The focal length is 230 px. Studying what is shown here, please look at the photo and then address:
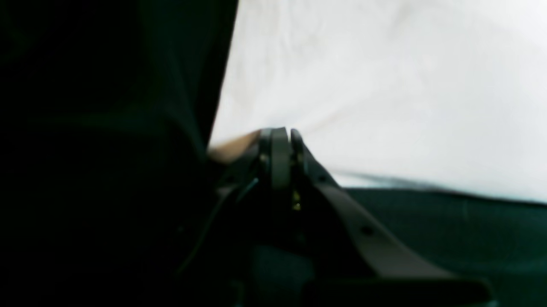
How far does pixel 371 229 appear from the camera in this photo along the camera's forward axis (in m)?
0.07

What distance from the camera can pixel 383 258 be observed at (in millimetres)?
56

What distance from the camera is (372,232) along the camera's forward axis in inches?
2.52

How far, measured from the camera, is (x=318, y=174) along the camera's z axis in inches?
3.52

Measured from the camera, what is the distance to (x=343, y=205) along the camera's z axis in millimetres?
73

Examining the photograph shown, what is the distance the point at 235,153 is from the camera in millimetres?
126

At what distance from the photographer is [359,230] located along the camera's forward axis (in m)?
0.06

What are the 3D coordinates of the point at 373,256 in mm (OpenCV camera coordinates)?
(23, 24, 56)

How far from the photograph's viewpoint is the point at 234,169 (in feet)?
0.30

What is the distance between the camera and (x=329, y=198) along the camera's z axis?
0.249 feet
